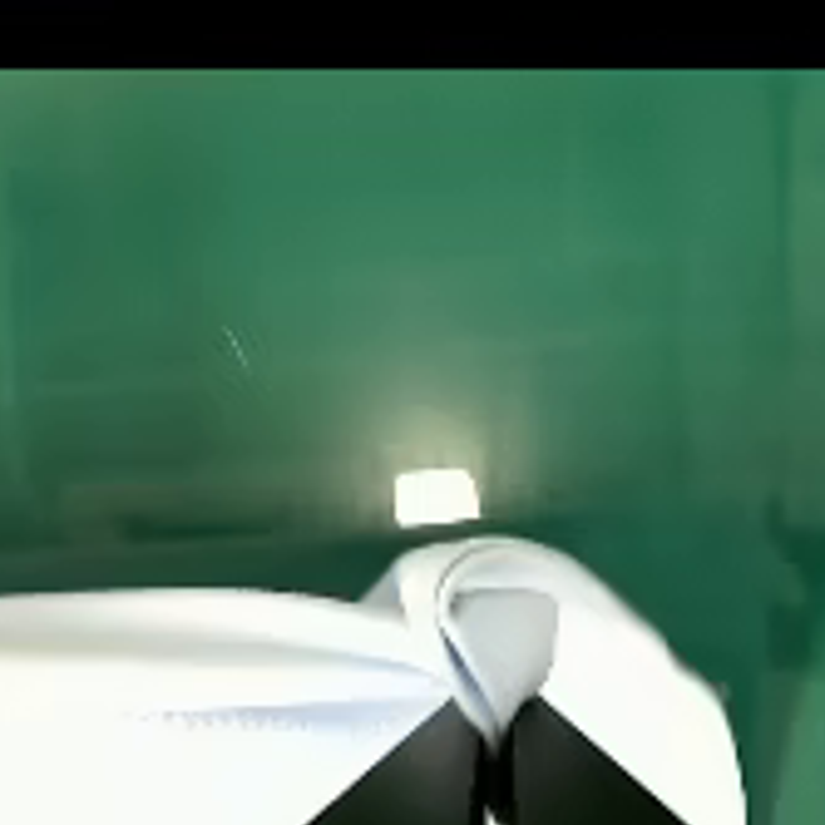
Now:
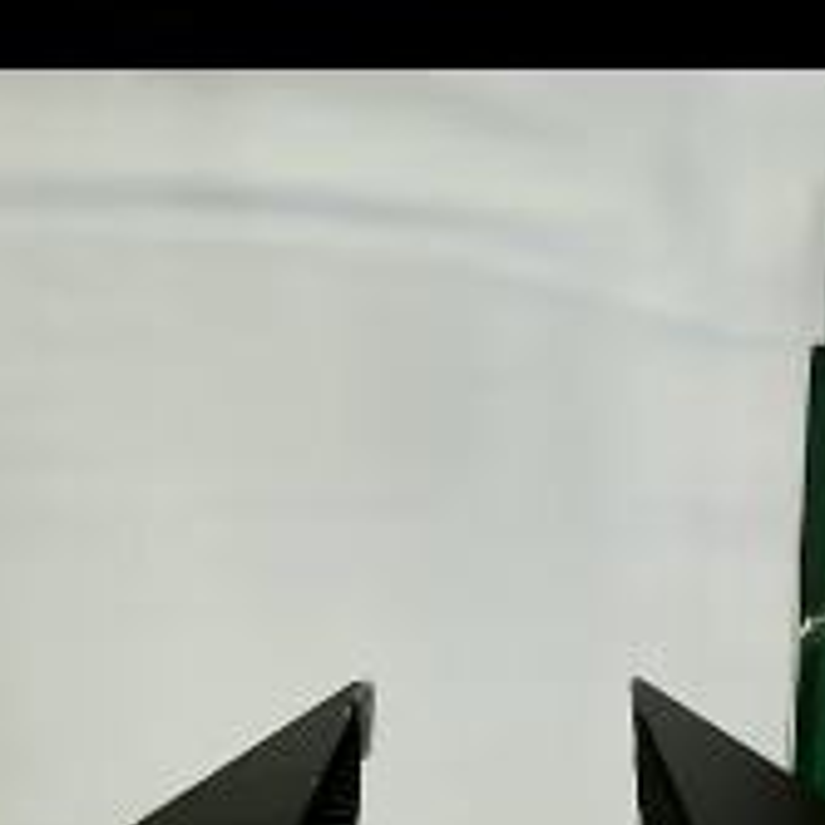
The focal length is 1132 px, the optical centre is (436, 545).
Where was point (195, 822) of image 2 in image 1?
on the gripper
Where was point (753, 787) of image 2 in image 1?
on the gripper
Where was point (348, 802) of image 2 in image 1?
on the gripper
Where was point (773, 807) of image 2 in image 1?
on the gripper
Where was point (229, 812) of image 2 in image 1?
on the gripper
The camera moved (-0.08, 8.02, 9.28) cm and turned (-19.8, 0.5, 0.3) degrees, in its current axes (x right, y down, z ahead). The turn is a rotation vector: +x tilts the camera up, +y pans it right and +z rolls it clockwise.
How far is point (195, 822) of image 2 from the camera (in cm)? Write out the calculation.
Match in image 1: it moves with the camera, so can't triangulate
Depth ≈ 12.1 cm
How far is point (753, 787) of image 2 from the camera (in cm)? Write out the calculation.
Match in image 1: it moves with the camera, so can't triangulate
Depth ≈ 12.8 cm
